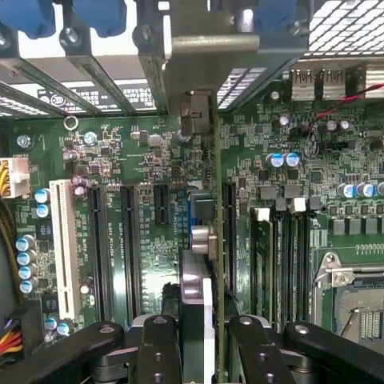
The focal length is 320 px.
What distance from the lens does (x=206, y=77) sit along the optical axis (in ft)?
0.36

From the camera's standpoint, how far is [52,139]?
0.19m

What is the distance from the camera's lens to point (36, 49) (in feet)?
0.28

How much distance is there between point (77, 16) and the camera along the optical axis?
76mm

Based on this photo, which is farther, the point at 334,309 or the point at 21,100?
the point at 334,309

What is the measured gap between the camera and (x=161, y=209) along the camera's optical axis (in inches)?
7.50

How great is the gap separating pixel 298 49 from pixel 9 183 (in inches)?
6.26

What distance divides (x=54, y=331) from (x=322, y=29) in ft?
0.73

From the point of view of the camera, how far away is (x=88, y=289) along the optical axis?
19.3 centimetres

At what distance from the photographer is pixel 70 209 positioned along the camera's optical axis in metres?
0.19

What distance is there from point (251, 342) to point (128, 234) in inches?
4.88

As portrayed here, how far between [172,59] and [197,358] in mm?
100

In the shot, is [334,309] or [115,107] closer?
[115,107]

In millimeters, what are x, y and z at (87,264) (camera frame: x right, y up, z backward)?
(-67, -47, -199)

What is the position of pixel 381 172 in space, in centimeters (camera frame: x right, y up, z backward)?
(12.0, 1.2, -20.5)

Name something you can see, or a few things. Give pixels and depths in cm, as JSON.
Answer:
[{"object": "gpu", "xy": [196, 297], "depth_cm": 11.3}]

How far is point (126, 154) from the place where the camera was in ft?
0.64

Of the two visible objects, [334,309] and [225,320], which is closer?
[225,320]
